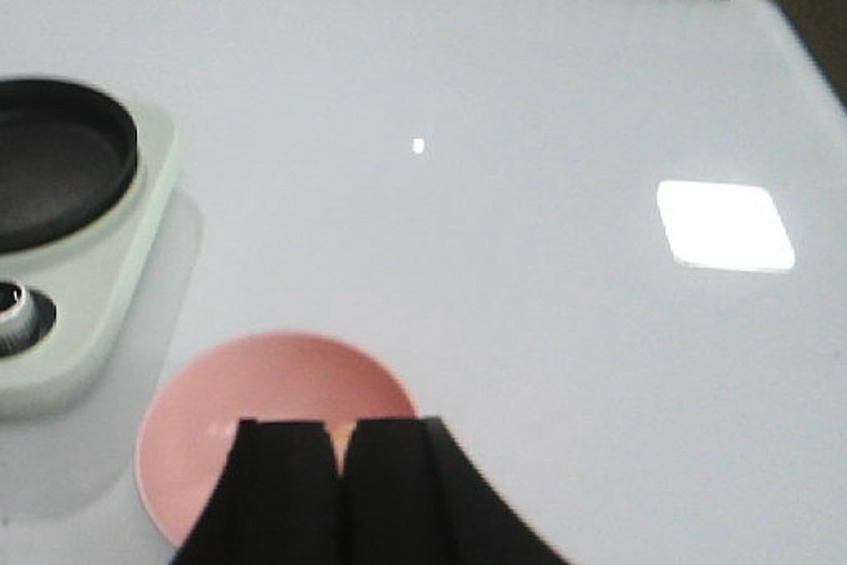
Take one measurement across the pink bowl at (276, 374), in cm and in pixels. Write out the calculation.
Real size ≈ 12.7 cm
Edge pixels: (137, 478), (364, 354)
Apparent size = √((364 − 137)² + (478 − 354)²) = 259 px
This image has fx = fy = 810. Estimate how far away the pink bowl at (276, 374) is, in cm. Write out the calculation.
Distance = focal length × real size ÷ apparent size = 810 × 12.7 ÷ 259 = 39.7 cm
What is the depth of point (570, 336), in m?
0.501
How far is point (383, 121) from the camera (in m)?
0.659
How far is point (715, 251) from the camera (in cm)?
55.4
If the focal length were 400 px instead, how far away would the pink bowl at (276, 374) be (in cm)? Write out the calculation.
Distance = focal length × real size ÷ apparent size = 400 × 12.7 ÷ 259 = 19.6 cm
